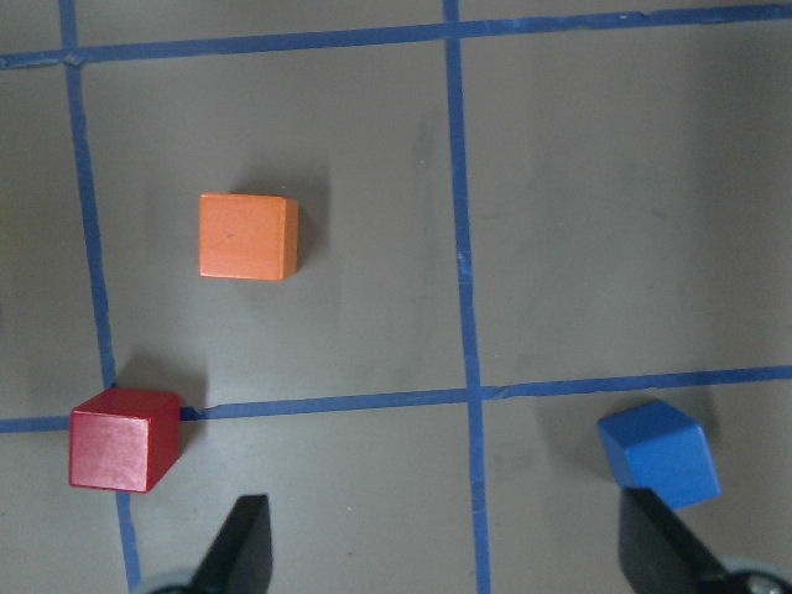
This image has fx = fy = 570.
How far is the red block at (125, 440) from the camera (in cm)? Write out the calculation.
True span ≈ 6.5 cm
Endpoints: (69, 440), (178, 440)
Apparent span = 178 - 69 = 109 px
Depth = focal length * true span / apparent span = 570 * 6.5 / 109 = 34.0 cm
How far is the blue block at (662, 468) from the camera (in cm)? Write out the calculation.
True span ≈ 6.7 cm
Endpoints: (642, 405), (676, 508)
Apparent span = sqrt((676 - 642)^2 + (508 - 405)^2) = 108 px
Depth = focal length * true span / apparent span = 570 * 6.7 / 108 = 35.4 cm
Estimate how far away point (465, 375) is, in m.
0.393
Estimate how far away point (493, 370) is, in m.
0.393
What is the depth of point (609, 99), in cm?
36.9
